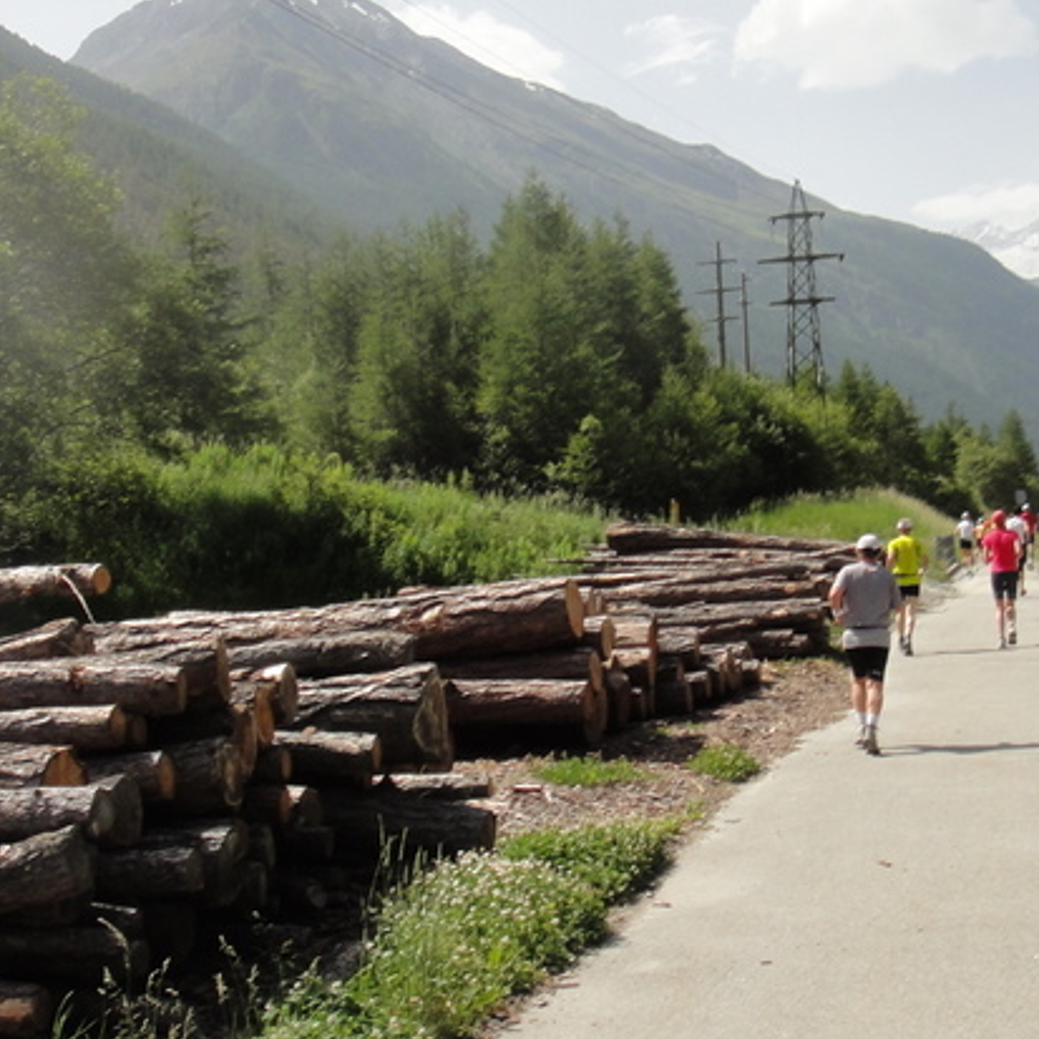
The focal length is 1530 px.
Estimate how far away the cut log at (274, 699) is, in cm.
810.2
